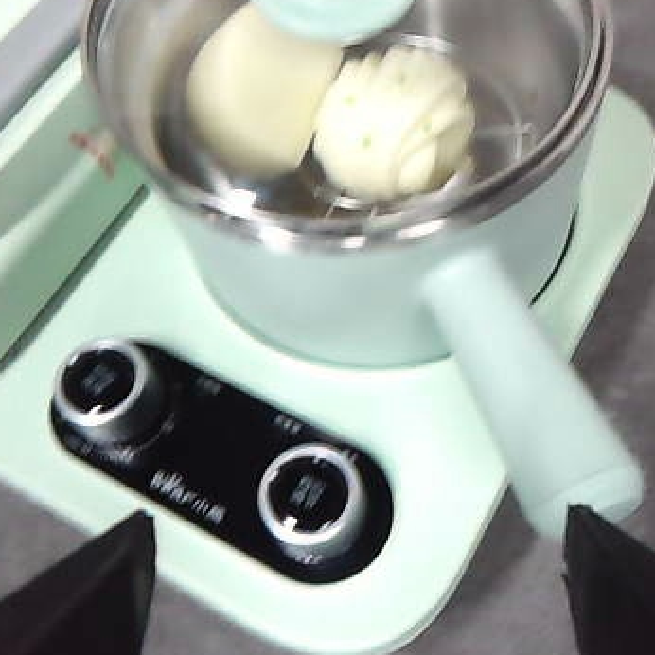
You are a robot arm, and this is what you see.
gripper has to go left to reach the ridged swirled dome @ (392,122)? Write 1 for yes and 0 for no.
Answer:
0
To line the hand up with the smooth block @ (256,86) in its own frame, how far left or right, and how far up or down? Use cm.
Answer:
3.4 cm left, 4.5 cm up
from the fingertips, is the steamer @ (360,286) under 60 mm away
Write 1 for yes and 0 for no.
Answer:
0
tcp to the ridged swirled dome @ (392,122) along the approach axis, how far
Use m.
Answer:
Approximately 0.182 m
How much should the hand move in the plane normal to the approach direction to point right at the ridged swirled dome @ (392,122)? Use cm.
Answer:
1.2 cm right, 3.5 cm up
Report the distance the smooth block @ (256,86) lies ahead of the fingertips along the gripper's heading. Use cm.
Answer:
Approximately 19.4 cm
